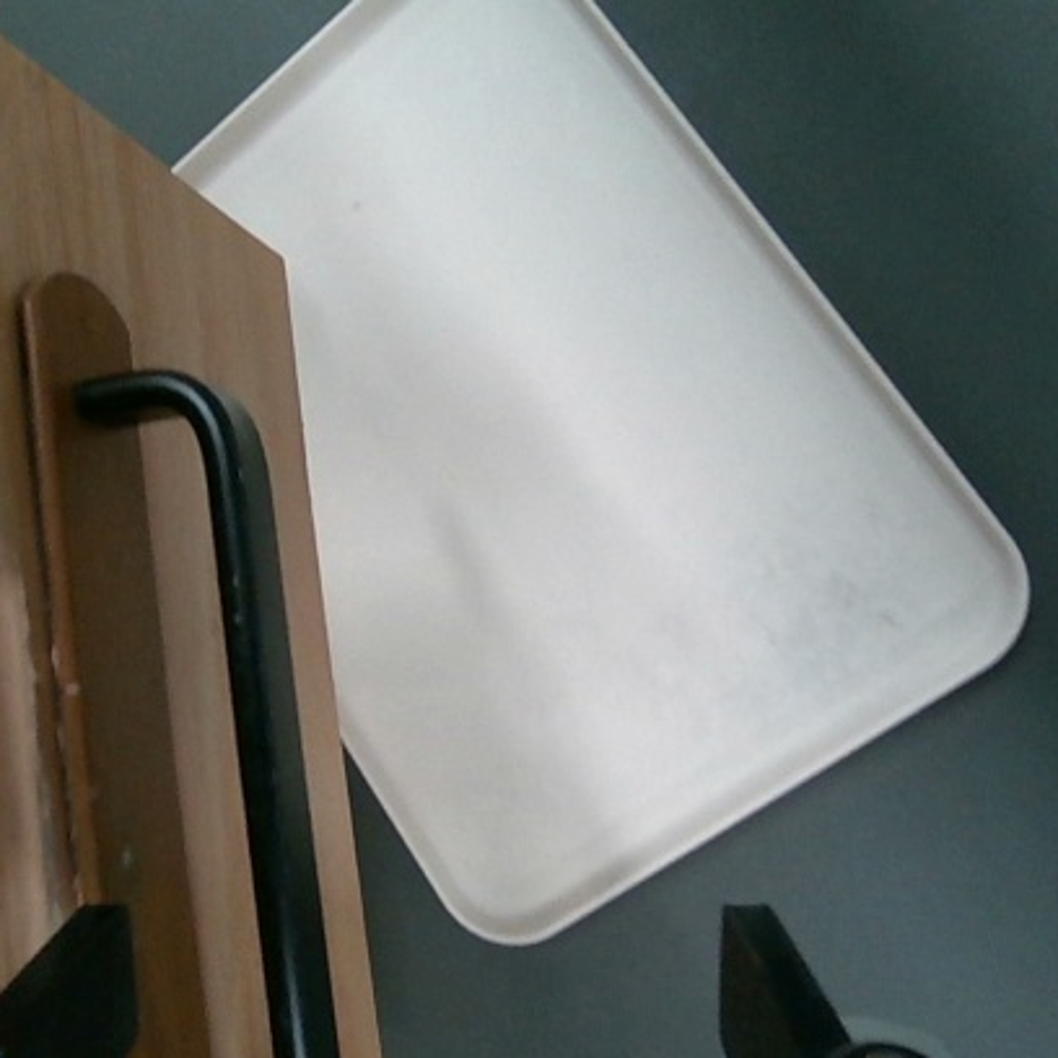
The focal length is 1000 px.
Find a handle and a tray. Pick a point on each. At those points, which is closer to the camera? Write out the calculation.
Handle: at (130, 398), depth ≈ 17.1 cm
Tray: at (654, 553), depth ≈ 41.4 cm
Depths: 17.1 < 41.4
Answer: handle
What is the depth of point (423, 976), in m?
0.444
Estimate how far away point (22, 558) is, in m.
0.156
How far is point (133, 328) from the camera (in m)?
0.196
